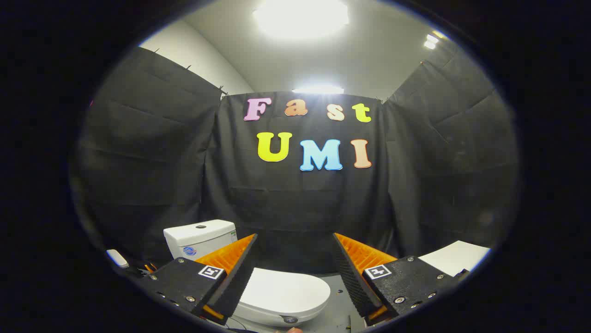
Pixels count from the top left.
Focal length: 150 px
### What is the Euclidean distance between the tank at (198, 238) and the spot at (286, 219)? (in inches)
I get 31.5 inches.

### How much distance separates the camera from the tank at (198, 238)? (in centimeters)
The depth is 39.1 centimeters.

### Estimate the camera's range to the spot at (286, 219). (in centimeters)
That's 113.3 centimeters.

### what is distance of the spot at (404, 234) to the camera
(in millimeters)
It's 780 millimeters away.

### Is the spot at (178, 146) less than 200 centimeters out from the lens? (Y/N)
Y

